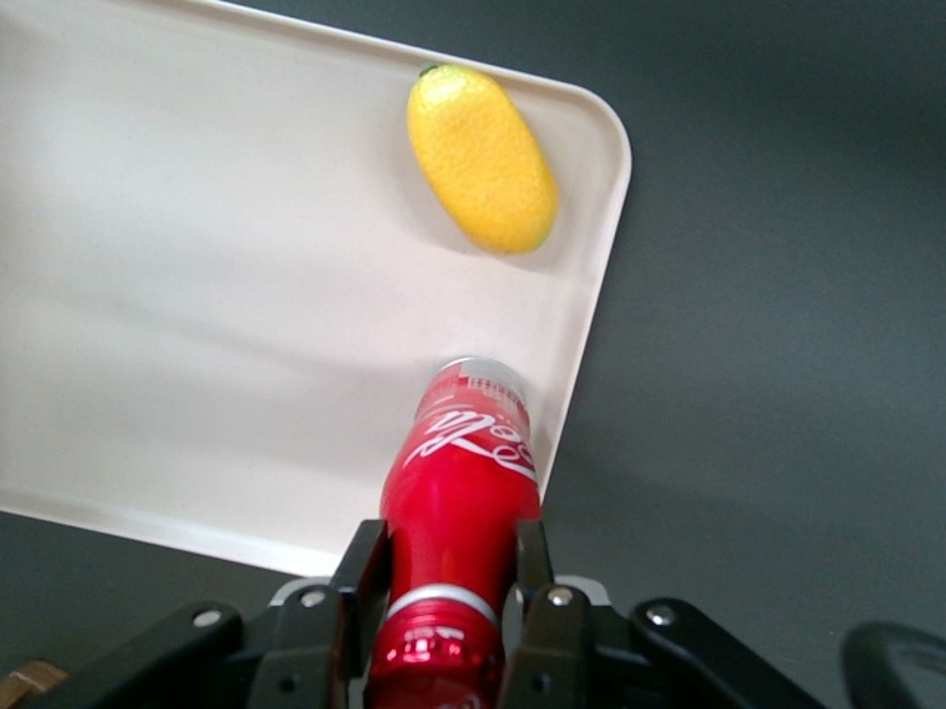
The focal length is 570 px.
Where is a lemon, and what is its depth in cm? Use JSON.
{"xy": [481, 158], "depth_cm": 22.1}
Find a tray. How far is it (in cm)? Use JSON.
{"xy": [241, 284], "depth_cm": 27.9}
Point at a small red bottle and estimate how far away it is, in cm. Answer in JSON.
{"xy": [461, 488], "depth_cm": 15.4}
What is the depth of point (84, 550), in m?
0.312
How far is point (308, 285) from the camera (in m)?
0.279
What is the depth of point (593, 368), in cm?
28.6
